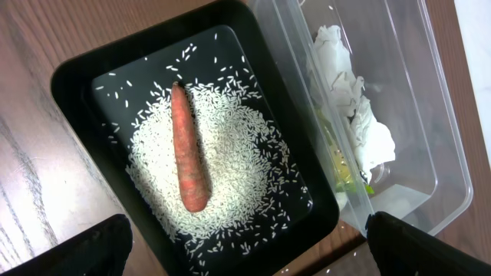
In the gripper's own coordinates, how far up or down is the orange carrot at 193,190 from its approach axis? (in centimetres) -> Shift 8.5 cm down.
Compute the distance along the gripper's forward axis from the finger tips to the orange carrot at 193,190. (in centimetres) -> The orange carrot at 193,190: 13.0 cm.
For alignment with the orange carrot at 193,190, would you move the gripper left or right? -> Left, judging by the image.
